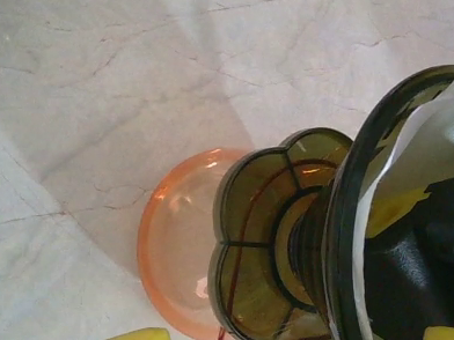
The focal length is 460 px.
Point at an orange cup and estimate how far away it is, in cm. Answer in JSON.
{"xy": [173, 248], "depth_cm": 23.9}
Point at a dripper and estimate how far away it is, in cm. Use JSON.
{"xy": [277, 236], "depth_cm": 17.0}
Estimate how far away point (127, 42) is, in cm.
23.6
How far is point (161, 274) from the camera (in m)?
0.23
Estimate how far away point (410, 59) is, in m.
0.36
